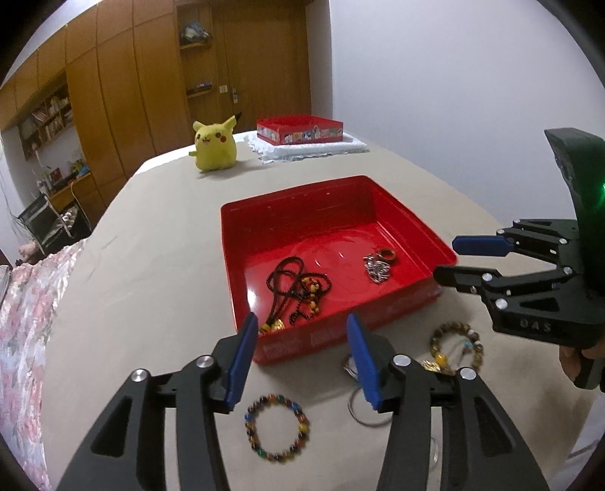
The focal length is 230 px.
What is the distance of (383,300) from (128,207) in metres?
0.672

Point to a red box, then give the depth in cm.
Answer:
(301, 130), 65.0 cm

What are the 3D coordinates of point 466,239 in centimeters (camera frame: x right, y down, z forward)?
(14.1, -1.6, 16.4)

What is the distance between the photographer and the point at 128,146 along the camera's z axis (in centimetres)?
144.4

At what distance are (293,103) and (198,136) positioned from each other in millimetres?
2278

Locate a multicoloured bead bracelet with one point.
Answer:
(278, 427)

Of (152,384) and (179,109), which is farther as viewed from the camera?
(179,109)

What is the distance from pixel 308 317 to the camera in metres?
0.262

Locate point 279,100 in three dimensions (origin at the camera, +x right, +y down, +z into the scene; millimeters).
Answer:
(-269, -1789, 2206)

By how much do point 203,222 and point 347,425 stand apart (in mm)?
407

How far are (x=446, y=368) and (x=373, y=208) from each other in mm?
283

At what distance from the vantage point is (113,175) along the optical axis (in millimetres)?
1530

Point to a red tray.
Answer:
(235,242)

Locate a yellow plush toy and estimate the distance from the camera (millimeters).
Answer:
(214, 145), 547 millimeters

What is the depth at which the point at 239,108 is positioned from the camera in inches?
83.15

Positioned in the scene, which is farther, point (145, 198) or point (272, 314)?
point (145, 198)

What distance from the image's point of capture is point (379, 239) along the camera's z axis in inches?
13.98

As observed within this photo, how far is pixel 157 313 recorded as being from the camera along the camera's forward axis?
267 mm

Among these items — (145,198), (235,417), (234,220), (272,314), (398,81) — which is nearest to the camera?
(235,417)

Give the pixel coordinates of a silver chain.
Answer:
[376,266]

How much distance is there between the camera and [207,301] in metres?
0.284

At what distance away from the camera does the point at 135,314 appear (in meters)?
0.265

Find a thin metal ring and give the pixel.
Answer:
(369,410)
